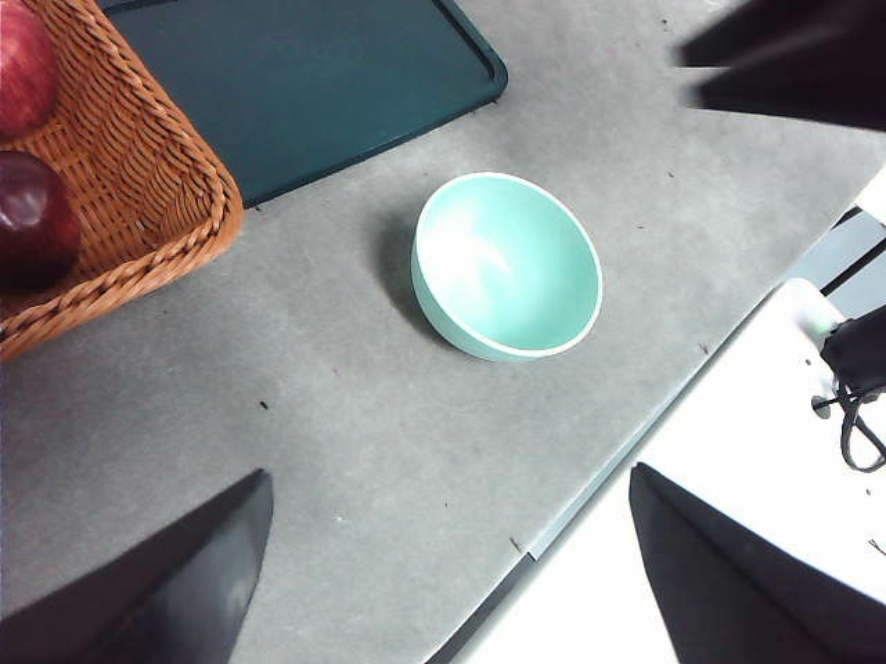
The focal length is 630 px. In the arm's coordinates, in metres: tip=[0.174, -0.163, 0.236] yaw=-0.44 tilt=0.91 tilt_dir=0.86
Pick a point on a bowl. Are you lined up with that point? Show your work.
Bowl: at (505, 263)
Going straight down, the gripper lands at: (308, 602)
Gap right in the picture: about 0.111 m
Gap up in the picture: about 0.220 m
Picture right, in the arm's axes = (cos(yaw), sin(yaw)) = (cos(-0.44), sin(-0.44)) = (0.905, -0.426)
Picture up, in the arm's axes = (-sin(yaw), cos(yaw)) = (0.426, 0.905)
Move = gap right * picture right + gap up * picture up = 0.111 * (0.905, -0.426) + 0.220 * (0.426, 0.905) = (0.194, 0.152) m
New position = tip + move = (0.174, -0.163) + (0.194, 0.152) = (0.368, -0.011) m
Length of the move = sqrt(0.194^2 + 0.152^2) = 0.246 m
Lined up (within 0.02 m)? 0.246 >= 0.02, so no
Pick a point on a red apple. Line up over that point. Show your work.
Red apple: at (38, 222)
Going straight down, the gripper lands at: (308, 602)
Gap right in the picture: about -0.140 m
Gap up in the picture: about 0.140 m
Picture right, in the arm's axes = (cos(yaw), sin(yaw)) = (cos(-0.44), sin(-0.44)) = (0.905, -0.426)
Picture up, in the arm's axes = (-sin(yaw), cos(yaw)) = (0.426, 0.905)
Move = gap right * picture right + gap up * picture up = -0.140 * (0.905, -0.426) + 0.140 * (0.426, 0.905) = (-0.067, 0.186) m
New position = tip + move = (0.174, -0.163) + (-0.067, 0.186) = (0.107, 0.023) m
Length of the move = sqrt((-0.067)^2 + 0.186^2) = 0.198 m
Lined up before moving (within 0.02 m)? 0.198 >= 0.02, so no
